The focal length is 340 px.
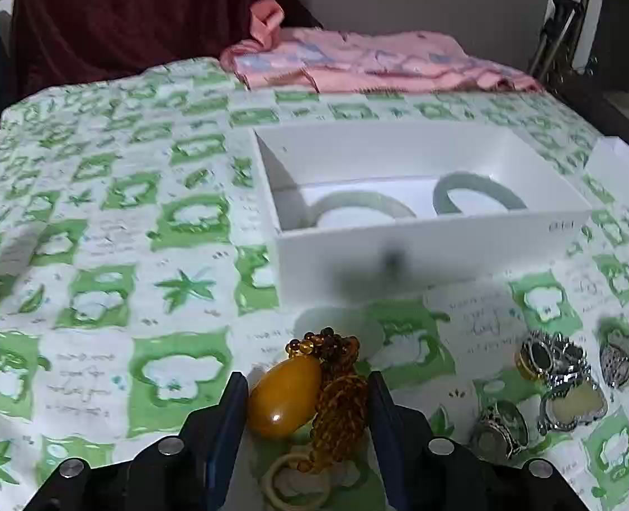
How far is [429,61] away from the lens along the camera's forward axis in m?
0.418

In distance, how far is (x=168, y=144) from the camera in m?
0.261

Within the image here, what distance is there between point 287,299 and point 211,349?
38mm

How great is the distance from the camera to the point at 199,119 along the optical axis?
295mm

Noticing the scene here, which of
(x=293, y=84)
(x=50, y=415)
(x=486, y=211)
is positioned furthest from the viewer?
(x=293, y=84)

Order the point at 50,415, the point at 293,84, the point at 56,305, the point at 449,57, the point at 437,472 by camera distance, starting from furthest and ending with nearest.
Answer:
the point at 449,57, the point at 293,84, the point at 56,305, the point at 50,415, the point at 437,472

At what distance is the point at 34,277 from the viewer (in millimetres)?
157

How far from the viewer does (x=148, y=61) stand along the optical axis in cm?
44.4

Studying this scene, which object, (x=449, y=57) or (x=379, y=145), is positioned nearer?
(x=379, y=145)

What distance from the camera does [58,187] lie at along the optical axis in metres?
0.226

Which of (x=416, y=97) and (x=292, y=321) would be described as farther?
(x=416, y=97)

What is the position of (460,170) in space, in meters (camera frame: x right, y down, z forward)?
(0.107, -0.064, 0.233)

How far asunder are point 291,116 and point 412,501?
304 millimetres

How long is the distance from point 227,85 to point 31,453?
395mm

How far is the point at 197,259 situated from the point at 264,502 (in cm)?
12.0

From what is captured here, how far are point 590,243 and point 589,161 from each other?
165 mm

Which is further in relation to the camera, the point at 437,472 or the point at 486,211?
the point at 486,211

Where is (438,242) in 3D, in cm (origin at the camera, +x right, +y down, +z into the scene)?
(5.3, -0.6, 14.1)

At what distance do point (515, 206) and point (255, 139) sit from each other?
0.173 meters

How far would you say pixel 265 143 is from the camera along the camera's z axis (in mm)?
190

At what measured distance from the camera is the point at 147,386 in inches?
4.72

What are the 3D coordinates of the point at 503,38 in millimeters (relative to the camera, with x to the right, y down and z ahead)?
(498, -598, 682)

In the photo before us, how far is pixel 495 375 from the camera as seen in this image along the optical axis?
130 millimetres
